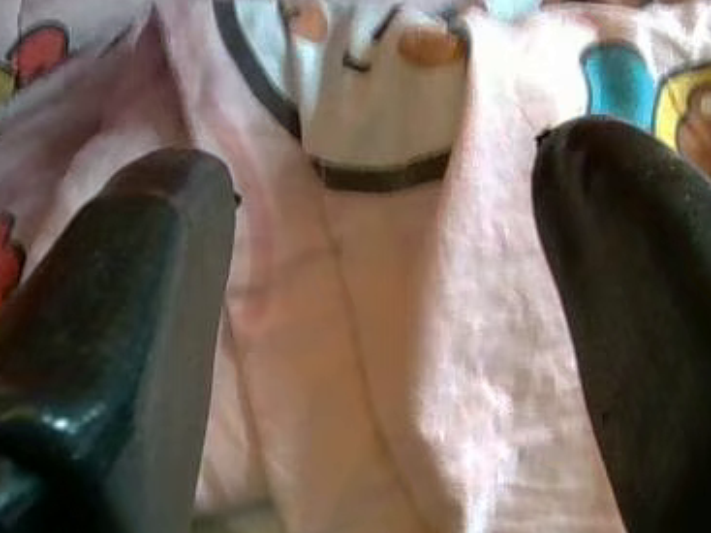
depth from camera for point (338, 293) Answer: Point (338, 293) sits about 30.1 cm away.
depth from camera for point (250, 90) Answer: Point (250, 90) sits about 31.6 cm away.
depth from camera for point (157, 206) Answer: Point (157, 206) sits about 7.4 cm away.
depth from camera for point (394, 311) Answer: Point (394, 311) sits about 28.3 cm away.
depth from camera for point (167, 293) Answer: Point (167, 293) sits about 6.6 cm away.
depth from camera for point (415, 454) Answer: Point (415, 454) sits about 27.0 cm away.
